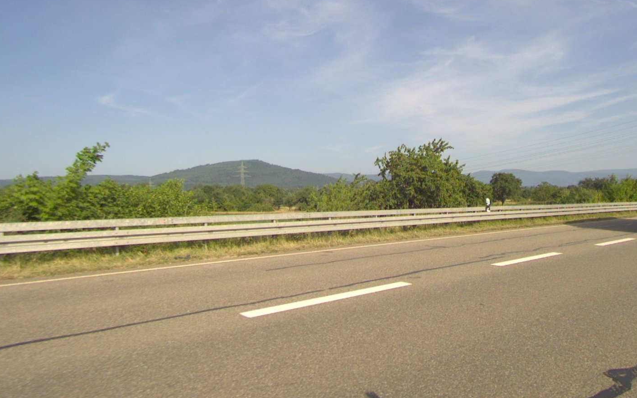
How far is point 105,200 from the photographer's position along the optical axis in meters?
14.0

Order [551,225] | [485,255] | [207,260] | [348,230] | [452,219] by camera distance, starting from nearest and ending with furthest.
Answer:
[207,260]
[485,255]
[348,230]
[452,219]
[551,225]

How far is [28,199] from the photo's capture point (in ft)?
41.8

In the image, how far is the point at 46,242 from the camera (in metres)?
8.38

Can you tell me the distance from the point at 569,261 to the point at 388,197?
84.5 ft

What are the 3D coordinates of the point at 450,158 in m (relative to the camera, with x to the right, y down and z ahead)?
(10.41, -3.10, 35.31)

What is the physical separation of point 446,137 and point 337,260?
97.4 ft

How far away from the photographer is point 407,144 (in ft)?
129

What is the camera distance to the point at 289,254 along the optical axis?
10447mm

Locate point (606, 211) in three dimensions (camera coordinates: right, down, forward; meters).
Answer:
(17.21, 0.71, 26.71)

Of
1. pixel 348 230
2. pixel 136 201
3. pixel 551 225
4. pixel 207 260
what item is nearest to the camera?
pixel 207 260

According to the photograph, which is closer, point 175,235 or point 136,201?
point 175,235

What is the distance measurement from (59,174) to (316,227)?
684 cm

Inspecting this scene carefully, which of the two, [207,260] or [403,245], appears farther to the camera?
[403,245]

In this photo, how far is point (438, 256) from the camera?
10.1 metres

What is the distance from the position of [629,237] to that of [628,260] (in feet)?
19.3

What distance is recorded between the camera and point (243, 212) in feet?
37.4

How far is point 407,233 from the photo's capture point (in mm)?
14613

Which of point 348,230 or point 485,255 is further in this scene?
point 348,230

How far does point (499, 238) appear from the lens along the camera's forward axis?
1396 cm

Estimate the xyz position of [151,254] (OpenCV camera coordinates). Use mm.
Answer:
(-3637, 1160, 9894)

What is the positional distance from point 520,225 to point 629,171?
30.0 m

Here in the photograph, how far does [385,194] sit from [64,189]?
1009 inches
